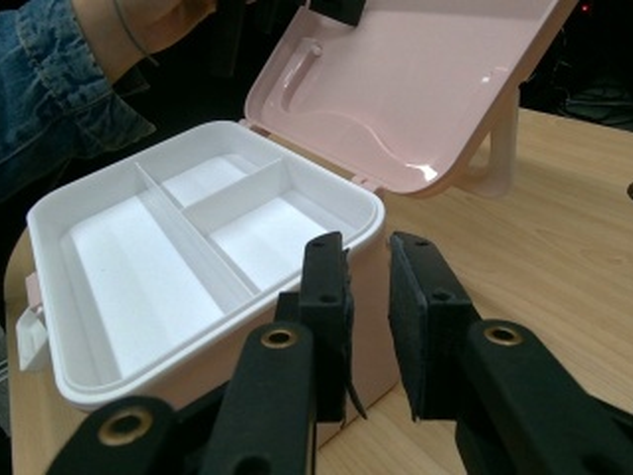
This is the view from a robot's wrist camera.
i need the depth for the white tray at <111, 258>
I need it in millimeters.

279 millimeters

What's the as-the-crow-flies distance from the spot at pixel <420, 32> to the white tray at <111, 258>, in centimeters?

24.9 centimeters

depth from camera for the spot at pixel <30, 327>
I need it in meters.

0.252 meters

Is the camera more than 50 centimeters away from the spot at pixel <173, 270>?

no

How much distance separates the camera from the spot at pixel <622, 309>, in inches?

10.9 inches

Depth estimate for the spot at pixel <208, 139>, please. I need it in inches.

13.8 inches

